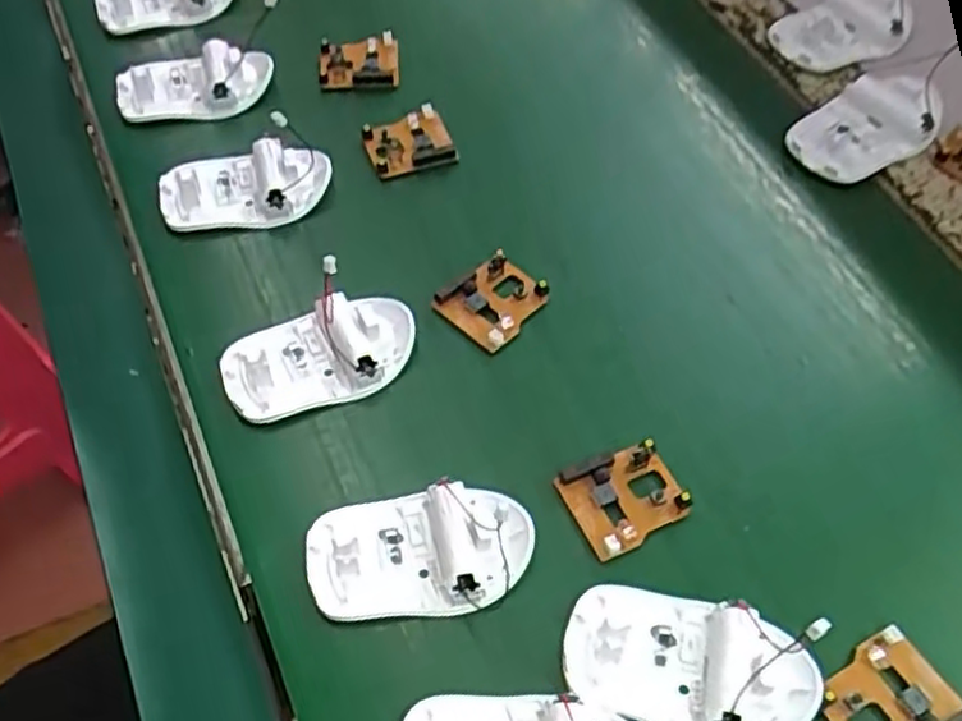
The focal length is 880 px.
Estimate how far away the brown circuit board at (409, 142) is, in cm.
52.4
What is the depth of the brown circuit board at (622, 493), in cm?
39.7
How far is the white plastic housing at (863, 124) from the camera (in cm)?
50.8
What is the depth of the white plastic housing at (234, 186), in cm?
50.2
